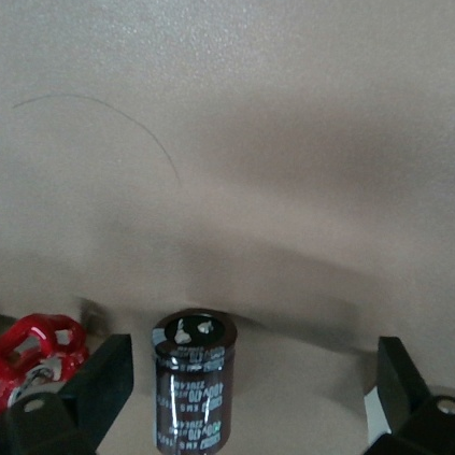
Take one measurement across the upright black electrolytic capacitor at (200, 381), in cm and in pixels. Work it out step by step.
True size ≈ 2.6 cm
Edge pixels: (156, 381), (232, 381)
Apparent size = 232 - 156 = 76 px
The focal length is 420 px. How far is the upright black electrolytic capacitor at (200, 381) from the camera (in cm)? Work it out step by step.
Depth = focal length · true size / apparent size = 420 · 2.6 / 76 = 14.4 cm
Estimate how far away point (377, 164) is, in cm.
14.3
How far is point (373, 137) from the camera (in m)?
0.140
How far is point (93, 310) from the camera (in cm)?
16.7
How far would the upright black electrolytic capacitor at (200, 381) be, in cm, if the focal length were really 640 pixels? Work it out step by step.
Depth = focal length · true size / apparent size = 640 · 2.6 / 76 = 21.9 cm
